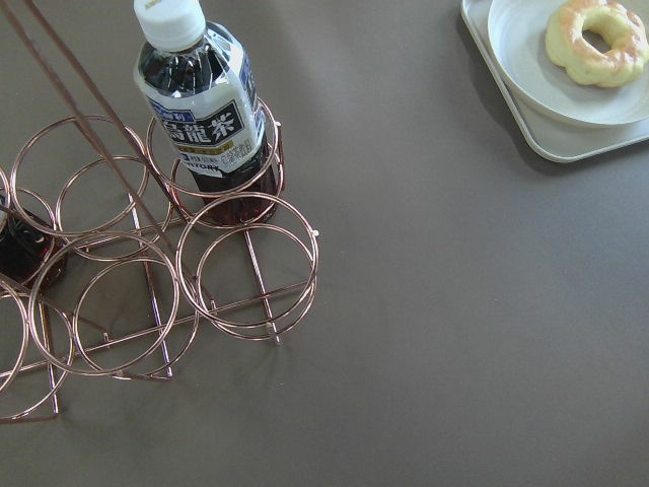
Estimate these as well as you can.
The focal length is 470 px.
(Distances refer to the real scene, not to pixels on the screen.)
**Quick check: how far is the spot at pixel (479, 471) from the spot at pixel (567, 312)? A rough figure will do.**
151 millimeters.

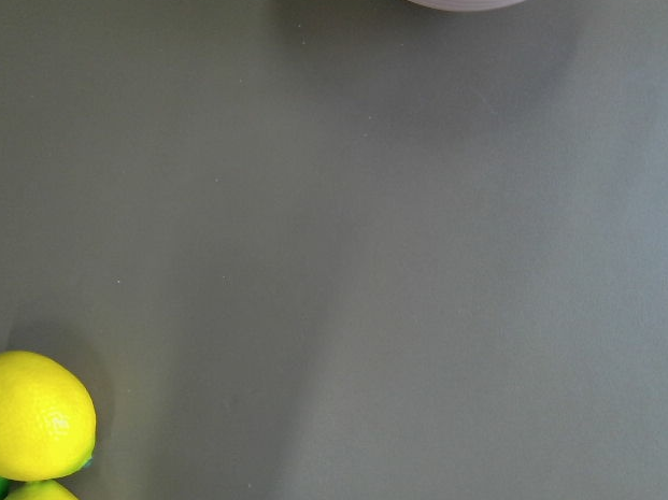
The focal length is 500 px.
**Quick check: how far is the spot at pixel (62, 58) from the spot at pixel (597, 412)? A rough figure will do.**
424 millimeters.

